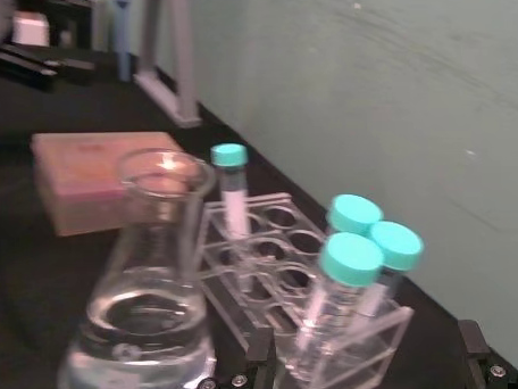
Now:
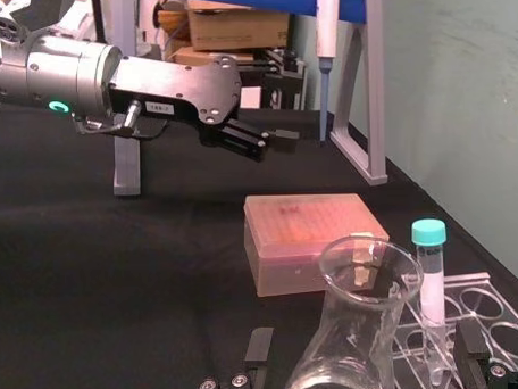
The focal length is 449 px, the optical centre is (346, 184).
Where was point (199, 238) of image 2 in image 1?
out of view
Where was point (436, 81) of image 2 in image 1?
[249, 28]
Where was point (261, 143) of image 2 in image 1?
[48, 72]
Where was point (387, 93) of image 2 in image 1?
[200, 39]
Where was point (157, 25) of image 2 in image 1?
out of view
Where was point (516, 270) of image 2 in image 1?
[326, 206]
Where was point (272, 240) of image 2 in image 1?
[70, 176]
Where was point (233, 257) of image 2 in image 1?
[24, 200]
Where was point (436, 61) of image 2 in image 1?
[248, 9]
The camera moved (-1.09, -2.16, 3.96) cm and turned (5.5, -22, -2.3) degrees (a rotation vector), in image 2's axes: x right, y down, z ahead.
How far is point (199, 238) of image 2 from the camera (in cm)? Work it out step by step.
Match in image 1: out of view, so can't triangulate
Depth by eye ≈ 43.8 cm
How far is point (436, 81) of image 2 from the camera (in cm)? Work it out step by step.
Match in image 1: (249, 28)
Lens distortion: small
With the camera's turn undone = (249, 28) rotated by (-5.5, 22, 2.3) degrees = (429, 76)
Shift in x = 429 - 436 = -7 px, too small to triangulate
Depth by eye ≈ 100.8 cm
